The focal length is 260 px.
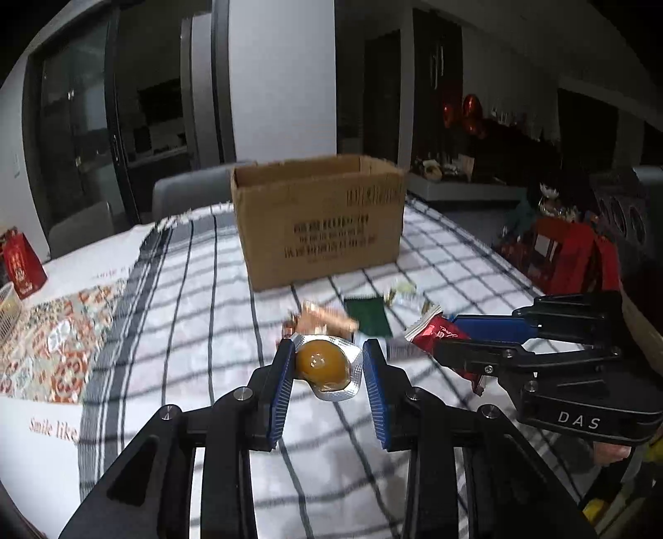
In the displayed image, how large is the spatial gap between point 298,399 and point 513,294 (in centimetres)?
35.8

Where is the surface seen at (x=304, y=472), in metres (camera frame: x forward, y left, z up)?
(0.167, 0.020, -0.156)

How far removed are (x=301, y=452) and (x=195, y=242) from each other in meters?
0.46

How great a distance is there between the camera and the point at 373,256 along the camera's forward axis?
14.85 inches

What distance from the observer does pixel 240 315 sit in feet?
1.04

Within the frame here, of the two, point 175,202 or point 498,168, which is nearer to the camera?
point 175,202

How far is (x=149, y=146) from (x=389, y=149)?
10.805 feet

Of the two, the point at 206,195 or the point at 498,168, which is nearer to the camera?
the point at 206,195

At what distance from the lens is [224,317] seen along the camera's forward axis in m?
0.31

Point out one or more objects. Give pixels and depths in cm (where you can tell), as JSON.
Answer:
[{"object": "patterned mat", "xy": [50, 353]}, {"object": "silver blister pack", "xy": [325, 363], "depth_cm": 11.2}]

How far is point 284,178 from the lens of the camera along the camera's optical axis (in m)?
0.40

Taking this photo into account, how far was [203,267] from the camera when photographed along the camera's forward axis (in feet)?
1.34

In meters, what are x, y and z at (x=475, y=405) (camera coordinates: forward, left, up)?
(0.204, -0.149, -0.125)

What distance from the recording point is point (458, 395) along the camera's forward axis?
0.712 feet

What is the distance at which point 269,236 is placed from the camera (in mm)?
301

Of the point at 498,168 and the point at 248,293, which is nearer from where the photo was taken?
the point at 248,293

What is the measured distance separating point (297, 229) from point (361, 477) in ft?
0.90

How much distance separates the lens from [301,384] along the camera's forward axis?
0.24m
